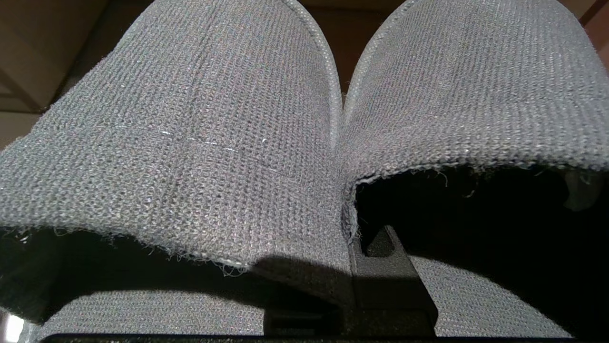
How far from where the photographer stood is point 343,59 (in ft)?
3.07

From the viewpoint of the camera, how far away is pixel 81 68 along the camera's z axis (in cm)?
88.2
